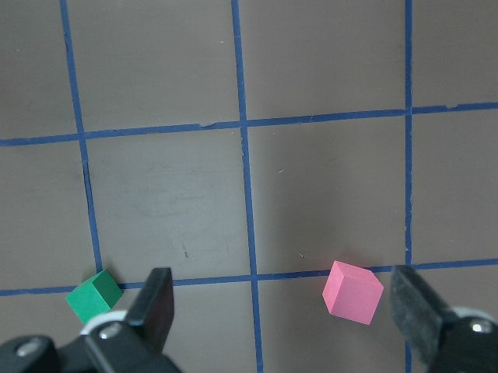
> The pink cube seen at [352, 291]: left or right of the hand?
right
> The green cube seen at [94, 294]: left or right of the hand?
left
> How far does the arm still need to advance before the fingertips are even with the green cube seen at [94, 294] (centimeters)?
32.2
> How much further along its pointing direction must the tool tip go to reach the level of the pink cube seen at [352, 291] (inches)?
12.3
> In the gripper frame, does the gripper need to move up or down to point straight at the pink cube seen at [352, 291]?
down
